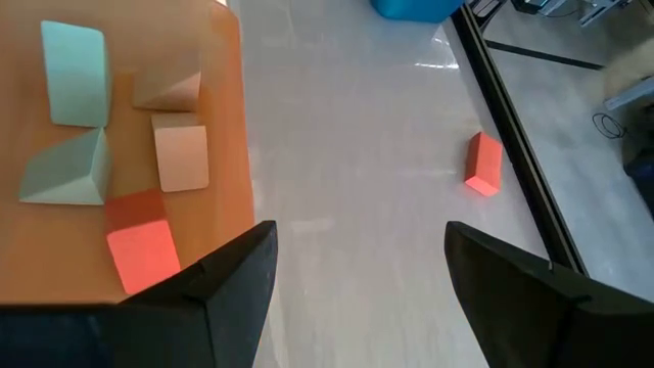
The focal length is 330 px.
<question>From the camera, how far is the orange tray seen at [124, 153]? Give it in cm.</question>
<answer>21.3 centimeters.</answer>
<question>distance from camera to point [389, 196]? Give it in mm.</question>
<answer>282 millimeters.</answer>
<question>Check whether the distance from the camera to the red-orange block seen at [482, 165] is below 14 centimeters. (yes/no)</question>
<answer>No.</answer>
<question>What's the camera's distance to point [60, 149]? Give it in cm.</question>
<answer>18.2 centimeters.</answer>
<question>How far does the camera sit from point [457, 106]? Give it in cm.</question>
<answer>36.9 centimeters.</answer>
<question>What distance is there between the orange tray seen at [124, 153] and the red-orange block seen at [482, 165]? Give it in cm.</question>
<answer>30.2 centimeters.</answer>
